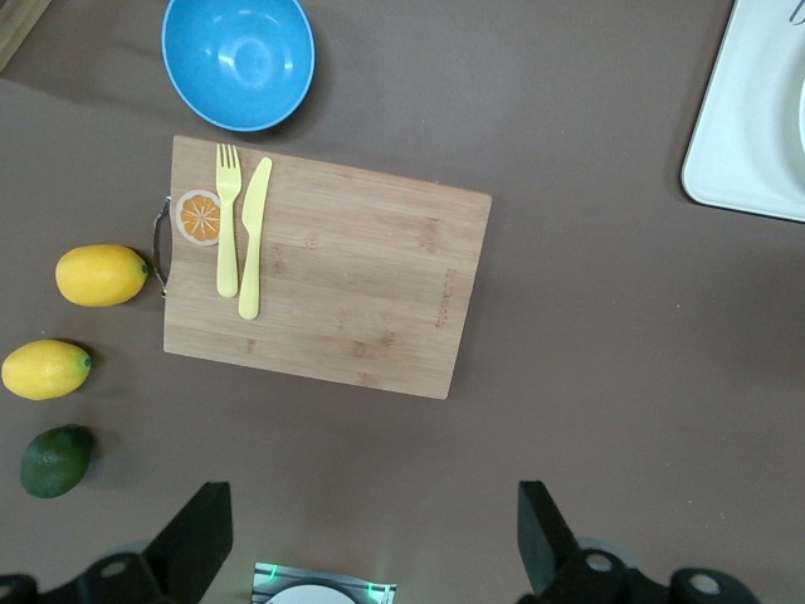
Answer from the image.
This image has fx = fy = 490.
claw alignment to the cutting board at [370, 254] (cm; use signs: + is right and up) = -2.9, 8.7
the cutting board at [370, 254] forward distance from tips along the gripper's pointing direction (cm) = 36.4
